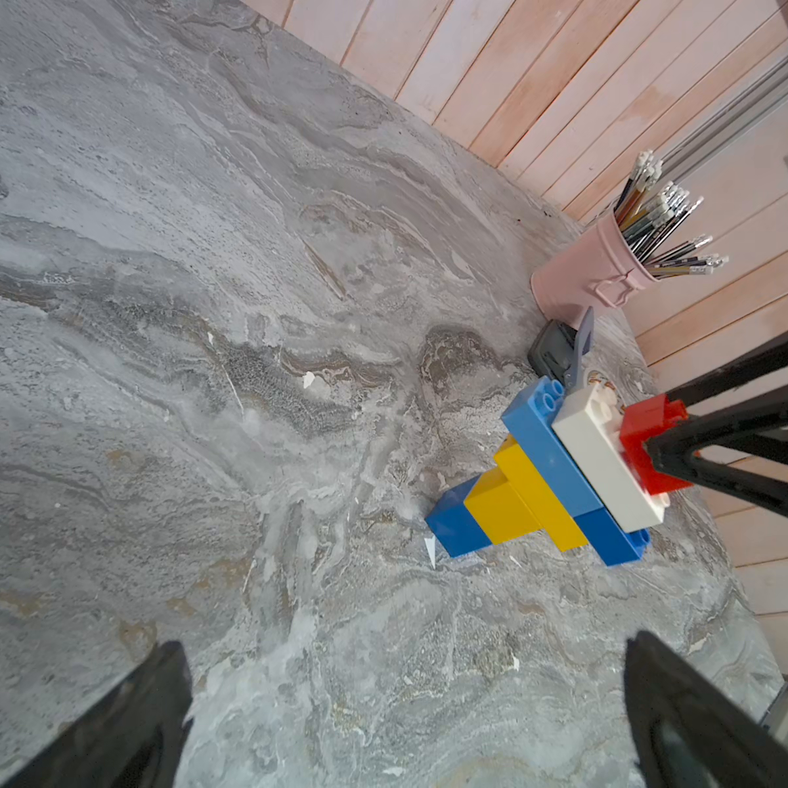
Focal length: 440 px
1. Does the direction the gripper faces take it within 4 centimeters of the yellow block at <517, 466>? Answer yes or no.
no
2. What's the remaining forward stroke to the yellow block at <517, 466> (cm)?
roughly 13.0 centimeters
